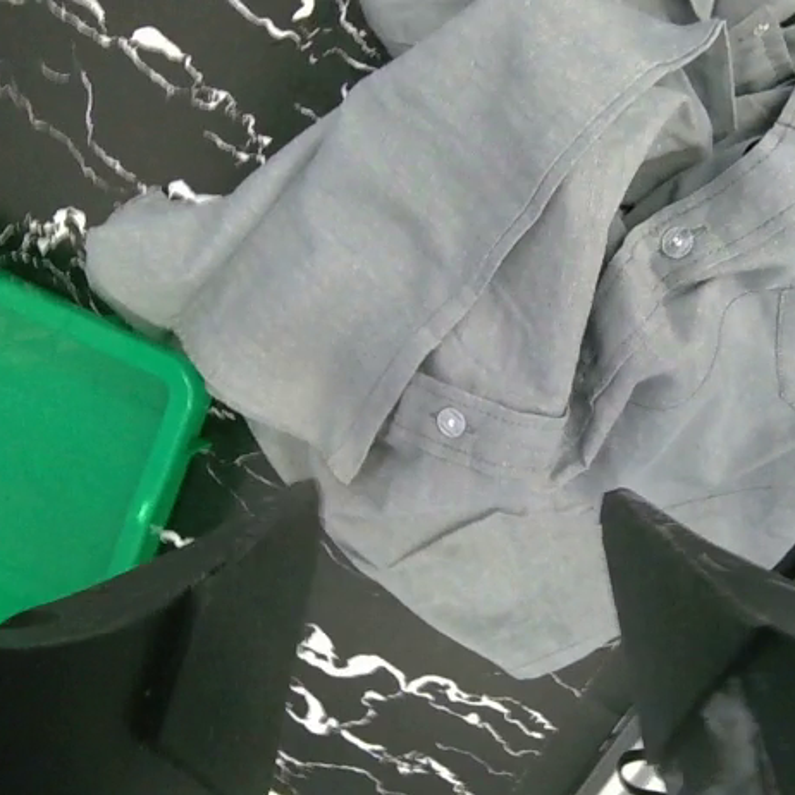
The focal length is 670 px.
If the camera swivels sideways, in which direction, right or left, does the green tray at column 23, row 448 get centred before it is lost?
left

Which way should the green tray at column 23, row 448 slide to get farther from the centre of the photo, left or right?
left

